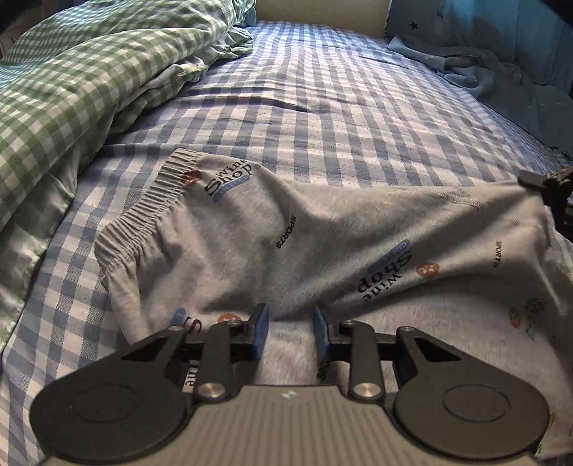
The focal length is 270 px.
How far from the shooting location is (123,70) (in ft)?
0.609

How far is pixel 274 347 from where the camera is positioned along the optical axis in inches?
5.56

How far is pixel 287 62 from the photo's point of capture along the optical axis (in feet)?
1.303

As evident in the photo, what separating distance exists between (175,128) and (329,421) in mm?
302

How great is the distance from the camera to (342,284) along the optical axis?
0.511 ft

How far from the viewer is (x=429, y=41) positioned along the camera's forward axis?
671 mm

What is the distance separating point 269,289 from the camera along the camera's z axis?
0.524ft

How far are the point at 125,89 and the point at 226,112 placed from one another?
0.125 m

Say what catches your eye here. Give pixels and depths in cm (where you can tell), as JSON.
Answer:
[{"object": "crumpled green-checked duvet", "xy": [71, 79]}, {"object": "blue-checked bed sheet", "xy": [358, 108], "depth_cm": 32.5}]

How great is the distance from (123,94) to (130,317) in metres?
0.227

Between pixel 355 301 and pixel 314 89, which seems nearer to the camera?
pixel 355 301

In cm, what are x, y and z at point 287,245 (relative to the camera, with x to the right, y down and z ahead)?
(-0.2, -0.2, 17.0)

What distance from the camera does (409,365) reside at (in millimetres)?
71

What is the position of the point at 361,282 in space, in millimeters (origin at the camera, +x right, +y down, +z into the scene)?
(43, 21, 156)

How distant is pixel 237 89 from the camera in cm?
31.5

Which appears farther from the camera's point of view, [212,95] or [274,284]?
[212,95]

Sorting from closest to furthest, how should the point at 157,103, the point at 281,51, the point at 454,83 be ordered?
the point at 157,103
the point at 281,51
the point at 454,83

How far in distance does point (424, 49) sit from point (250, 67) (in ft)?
2.313
